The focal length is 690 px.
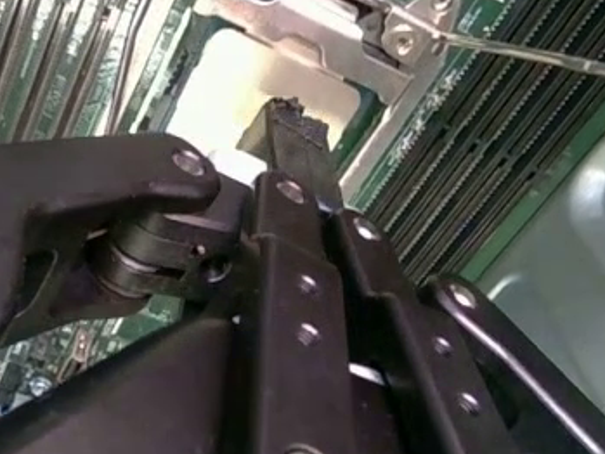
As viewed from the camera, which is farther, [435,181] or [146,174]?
[435,181]

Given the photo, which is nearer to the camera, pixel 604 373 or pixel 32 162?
pixel 32 162

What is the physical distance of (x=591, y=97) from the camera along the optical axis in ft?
0.630

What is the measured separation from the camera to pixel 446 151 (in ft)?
0.654

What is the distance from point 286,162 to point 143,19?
60mm

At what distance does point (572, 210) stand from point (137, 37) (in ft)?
0.433

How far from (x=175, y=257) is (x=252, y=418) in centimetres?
4.6

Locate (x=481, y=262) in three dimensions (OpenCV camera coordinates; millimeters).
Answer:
(55, 11, 223)

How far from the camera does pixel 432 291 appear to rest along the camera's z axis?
0.415ft

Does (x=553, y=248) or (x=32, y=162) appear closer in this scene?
(x=32, y=162)

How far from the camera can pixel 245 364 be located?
0.260 feet

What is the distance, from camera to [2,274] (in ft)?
0.236

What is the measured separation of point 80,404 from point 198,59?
4.75 inches

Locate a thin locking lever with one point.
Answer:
[562,63]

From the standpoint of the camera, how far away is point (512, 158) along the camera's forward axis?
7.83 inches

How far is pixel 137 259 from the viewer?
0.354 ft

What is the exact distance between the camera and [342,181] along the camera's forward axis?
20.2 cm

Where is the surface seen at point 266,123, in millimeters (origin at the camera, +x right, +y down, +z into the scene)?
(-8, -24, 156)
